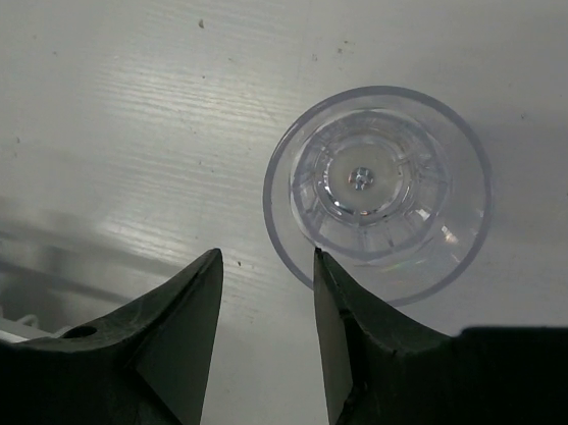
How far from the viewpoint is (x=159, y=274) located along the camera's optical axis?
264 millimetres

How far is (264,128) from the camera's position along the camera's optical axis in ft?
0.771

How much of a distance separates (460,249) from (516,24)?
124 millimetres

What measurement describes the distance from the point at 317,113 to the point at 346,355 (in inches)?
6.91

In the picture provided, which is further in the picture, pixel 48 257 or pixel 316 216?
pixel 48 257

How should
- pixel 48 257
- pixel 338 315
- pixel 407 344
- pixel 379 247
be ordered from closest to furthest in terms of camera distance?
pixel 407 344
pixel 338 315
pixel 379 247
pixel 48 257

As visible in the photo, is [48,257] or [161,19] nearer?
[161,19]

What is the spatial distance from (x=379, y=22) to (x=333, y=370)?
189 millimetres

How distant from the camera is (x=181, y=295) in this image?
0.098 meters

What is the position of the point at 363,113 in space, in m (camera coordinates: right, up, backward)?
(0.045, 0.056, -0.226)

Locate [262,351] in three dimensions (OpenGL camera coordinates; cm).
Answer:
(-1.4, -9.2, -26.5)

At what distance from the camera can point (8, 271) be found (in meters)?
0.280

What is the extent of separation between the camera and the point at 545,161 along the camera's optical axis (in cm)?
21.8

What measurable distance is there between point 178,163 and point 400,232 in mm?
140

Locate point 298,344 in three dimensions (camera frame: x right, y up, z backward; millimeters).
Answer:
(9, -86, -261)

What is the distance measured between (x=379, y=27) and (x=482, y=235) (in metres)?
0.131

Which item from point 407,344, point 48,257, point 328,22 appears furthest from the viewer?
point 48,257

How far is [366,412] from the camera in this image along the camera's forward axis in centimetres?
6.3

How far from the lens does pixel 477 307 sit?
240 mm

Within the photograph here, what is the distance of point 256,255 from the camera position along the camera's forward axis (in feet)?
0.827

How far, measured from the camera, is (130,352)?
0.063 metres

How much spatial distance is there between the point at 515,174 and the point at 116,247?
248 mm
